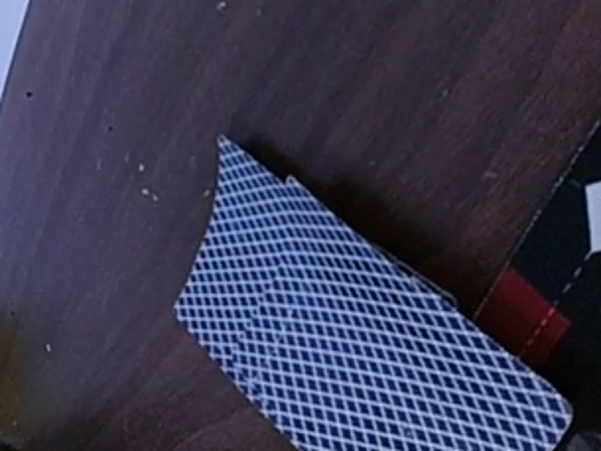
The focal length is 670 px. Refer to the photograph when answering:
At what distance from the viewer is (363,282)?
0.145 meters

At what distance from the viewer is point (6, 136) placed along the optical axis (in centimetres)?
34.3

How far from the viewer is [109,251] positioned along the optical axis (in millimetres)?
252

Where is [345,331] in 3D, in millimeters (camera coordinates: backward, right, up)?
(-151, 10, -24)

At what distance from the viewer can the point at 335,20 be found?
151 millimetres

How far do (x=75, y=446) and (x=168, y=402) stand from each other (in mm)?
113

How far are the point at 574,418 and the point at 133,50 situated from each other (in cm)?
18.4

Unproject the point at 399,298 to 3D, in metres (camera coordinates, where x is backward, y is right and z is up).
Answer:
(-0.138, 0.020, -0.015)

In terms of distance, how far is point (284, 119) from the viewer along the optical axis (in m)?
0.168

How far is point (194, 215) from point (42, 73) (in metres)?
0.144

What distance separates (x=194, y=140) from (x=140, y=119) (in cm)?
3.5

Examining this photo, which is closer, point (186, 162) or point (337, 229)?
point (337, 229)

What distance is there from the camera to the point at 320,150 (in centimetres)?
15.9

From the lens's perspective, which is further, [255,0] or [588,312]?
[255,0]

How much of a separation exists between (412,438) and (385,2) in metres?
0.095

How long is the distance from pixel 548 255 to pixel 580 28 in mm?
41

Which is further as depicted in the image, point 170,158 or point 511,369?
point 170,158

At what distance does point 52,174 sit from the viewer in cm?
29.3

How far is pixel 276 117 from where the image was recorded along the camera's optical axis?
0.558 feet

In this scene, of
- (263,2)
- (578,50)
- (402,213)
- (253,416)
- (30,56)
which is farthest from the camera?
(30,56)

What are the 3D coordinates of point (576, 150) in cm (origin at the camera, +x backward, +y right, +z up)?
(-11.1, 4.9, 1.2)

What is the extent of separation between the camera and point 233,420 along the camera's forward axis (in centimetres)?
20.0

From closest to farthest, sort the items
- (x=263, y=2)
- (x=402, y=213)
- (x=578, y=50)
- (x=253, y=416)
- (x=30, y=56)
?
(x=578, y=50), (x=402, y=213), (x=263, y=2), (x=253, y=416), (x=30, y=56)
